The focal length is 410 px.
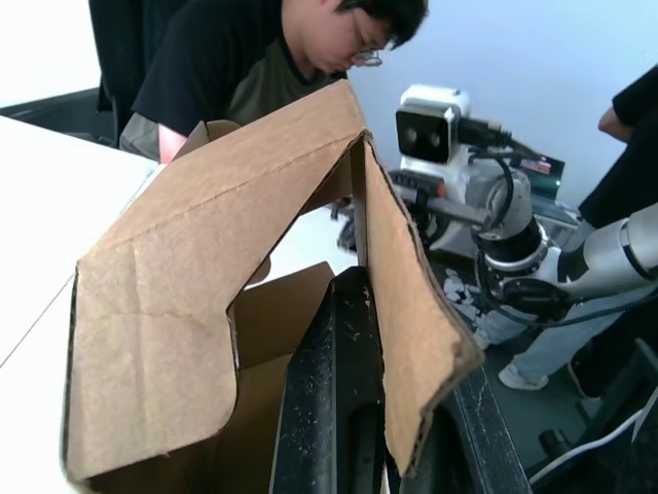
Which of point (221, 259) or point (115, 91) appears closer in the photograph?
point (221, 259)

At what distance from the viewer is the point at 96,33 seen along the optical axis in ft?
2.83

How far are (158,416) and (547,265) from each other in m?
0.44

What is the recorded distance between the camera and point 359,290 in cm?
7.6

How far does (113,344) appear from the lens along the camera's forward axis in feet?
0.22

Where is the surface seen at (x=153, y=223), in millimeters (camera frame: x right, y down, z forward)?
(-33, -4, 75)

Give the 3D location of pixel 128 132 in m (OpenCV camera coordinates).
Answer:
(-0.411, -0.224, 0.811)

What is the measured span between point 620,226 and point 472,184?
165 millimetres

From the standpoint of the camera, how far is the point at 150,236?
2.92 inches

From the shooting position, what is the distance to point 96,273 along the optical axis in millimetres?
74

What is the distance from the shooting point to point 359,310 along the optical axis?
0.07 meters

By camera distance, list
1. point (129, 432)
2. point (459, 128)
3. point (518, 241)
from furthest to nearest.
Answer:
point (518, 241), point (459, 128), point (129, 432)

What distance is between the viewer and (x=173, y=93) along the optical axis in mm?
771

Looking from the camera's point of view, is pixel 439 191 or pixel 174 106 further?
pixel 174 106

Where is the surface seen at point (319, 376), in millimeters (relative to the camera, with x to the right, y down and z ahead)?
(-2, 20, 61)

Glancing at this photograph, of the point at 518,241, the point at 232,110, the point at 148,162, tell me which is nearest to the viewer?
the point at 518,241

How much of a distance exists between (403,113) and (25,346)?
371 millimetres

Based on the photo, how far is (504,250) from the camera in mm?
414

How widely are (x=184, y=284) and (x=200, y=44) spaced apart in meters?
0.84

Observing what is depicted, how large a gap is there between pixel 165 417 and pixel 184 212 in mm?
35

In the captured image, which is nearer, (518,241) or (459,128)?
(459,128)

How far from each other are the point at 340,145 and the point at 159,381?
1.94 inches

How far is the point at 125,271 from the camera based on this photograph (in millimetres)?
72
